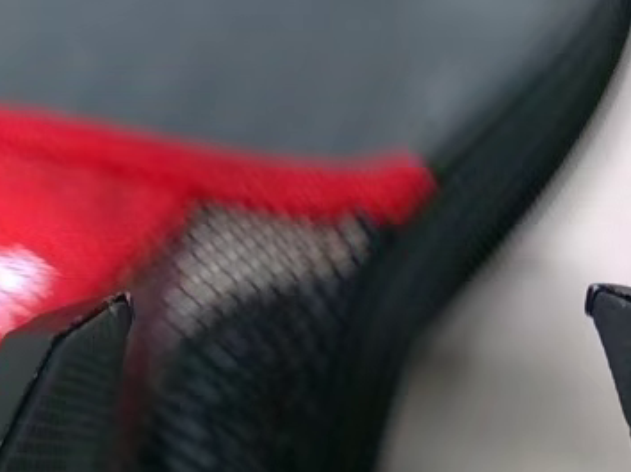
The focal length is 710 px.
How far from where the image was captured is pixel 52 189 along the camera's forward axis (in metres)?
0.146

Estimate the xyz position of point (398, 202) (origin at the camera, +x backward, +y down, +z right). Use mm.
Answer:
(-120, -6, 14)

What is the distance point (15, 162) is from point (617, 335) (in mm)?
123

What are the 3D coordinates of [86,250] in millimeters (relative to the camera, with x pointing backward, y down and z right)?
(-138, 3, -45)

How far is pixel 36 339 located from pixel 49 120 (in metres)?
0.091

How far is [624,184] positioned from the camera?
13.3 centimetres

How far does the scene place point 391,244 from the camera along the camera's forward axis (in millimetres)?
119

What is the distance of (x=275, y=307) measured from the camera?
0.112m

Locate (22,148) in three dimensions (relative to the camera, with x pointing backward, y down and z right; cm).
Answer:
(-15.2, -1.9, -6.4)

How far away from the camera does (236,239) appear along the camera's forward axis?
124mm

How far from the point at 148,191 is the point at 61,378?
0.069 m

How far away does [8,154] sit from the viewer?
15.2 centimetres

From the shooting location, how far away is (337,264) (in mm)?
116

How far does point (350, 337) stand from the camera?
109mm

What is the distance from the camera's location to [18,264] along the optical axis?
14.0 centimetres
